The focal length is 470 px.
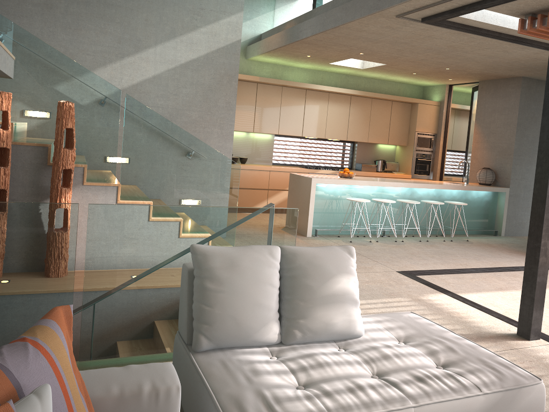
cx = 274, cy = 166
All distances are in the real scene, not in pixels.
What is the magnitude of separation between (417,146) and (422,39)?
4294 mm

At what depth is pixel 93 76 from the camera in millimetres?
4602

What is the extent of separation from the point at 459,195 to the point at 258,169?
3.68 metres

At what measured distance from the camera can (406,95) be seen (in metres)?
10.9

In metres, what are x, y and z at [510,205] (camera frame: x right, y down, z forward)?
(4.37, 0.72, 8.79)

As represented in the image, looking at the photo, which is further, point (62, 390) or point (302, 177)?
point (302, 177)

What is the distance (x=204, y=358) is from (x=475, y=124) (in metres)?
8.76

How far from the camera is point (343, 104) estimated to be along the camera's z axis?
984cm

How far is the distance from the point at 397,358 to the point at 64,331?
1.60 meters

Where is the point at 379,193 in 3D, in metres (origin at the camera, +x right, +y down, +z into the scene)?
(1.73, 0.45, 7.83)

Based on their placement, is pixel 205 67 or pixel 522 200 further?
pixel 522 200

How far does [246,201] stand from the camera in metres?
8.94

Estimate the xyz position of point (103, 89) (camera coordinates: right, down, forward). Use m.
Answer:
(-1.68, -0.75, 4.65)

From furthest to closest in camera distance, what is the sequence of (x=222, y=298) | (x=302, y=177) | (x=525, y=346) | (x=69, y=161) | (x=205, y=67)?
(x=302, y=177)
(x=205, y=67)
(x=69, y=161)
(x=525, y=346)
(x=222, y=298)

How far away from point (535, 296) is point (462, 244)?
158 inches

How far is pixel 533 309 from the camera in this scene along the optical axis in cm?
377

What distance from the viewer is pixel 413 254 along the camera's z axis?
659 centimetres

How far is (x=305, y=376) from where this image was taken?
2112 mm

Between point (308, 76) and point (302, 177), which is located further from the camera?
point (308, 76)

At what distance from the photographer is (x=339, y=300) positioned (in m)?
2.51

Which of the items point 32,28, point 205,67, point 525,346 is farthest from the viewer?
point 205,67

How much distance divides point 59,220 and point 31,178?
2.06 metres

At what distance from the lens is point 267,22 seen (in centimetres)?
945
